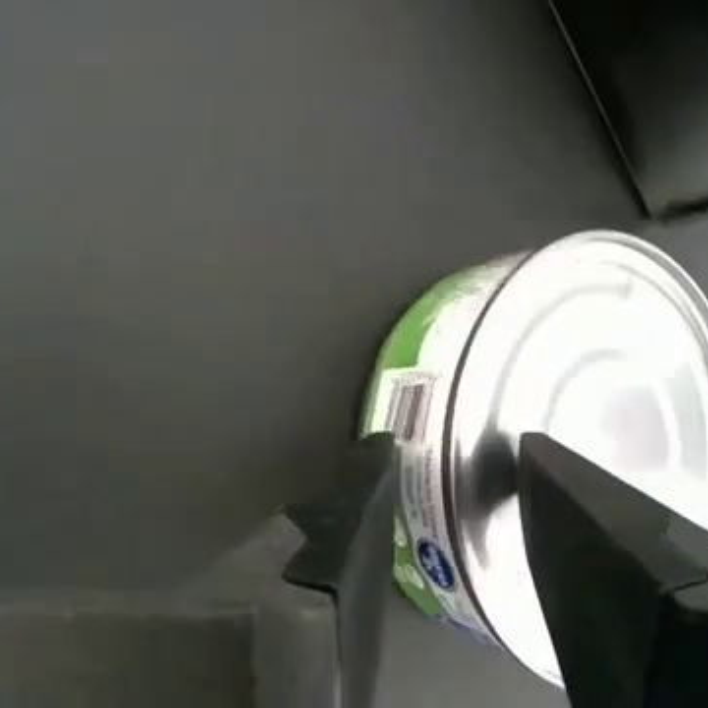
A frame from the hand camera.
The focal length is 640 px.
The gripper, to aim squarely at the can near (559,343), must move in the image up.
To bring the tool in line with the can near (559,343), nudge it right.
